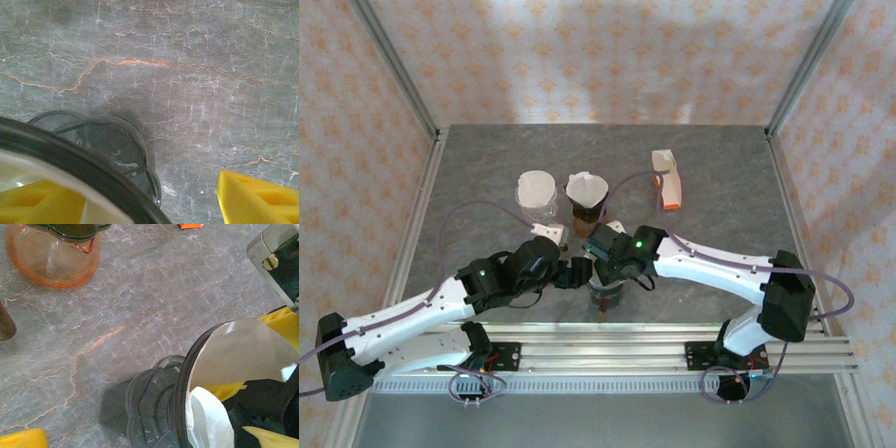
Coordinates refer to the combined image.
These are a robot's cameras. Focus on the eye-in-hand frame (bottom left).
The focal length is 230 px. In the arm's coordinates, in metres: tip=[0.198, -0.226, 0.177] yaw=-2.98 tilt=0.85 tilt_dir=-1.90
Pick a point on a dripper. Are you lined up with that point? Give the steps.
Dripper: at (150, 412)
Spot straight below the gripper: (69, 428)
Gap right in the image ≈ 0.044 m
Gap up in the image ≈ 0.013 m
Image right, in the arm's axes = (cos(yaw), sin(yaw)) = (cos(-2.98), sin(-2.98)) = (-0.987, -0.161)
Image up, in the arm's axes = (-sin(yaw), cos(yaw)) = (0.161, -0.987)
Move = gap right × image right + gap up × image up = 0.044 × (-0.987, -0.161) + 0.013 × (0.161, -0.987) = (-0.041, -0.020) m
Goal = tip + move = (0.198, -0.226) + (-0.041, -0.020) = (0.157, -0.246) m
Distance to move = √((-0.041)² + (-0.020)²) = 0.046 m
Lined up (within 0.02 m)? 0.046 ≥ 0.02, so no
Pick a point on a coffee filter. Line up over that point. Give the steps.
Coffee filter: at (213, 435)
Spot straight below the gripper: (69, 428)
Gap right in the image ≈ 0.027 m
Gap up in the image ≈ 0.001 m
Image right, in the arm's axes = (cos(yaw), sin(yaw)) = (cos(-2.98), sin(-2.98)) = (-0.987, -0.161)
Image up, in the arm's axes = (-sin(yaw), cos(yaw)) = (0.161, -0.987)
Move = gap right × image right + gap up × image up = 0.027 × (-0.987, -0.161) + 0.001 × (0.161, -0.987) = (-0.026, -0.005) m
Goal = tip + move = (0.198, -0.226) + (-0.026, -0.005) = (0.172, -0.231) m
Distance to move = √((-0.026)² + (-0.005)²) = 0.026 m
Already lined up (within 0.02 m)? 0.026 ≥ 0.02, so no
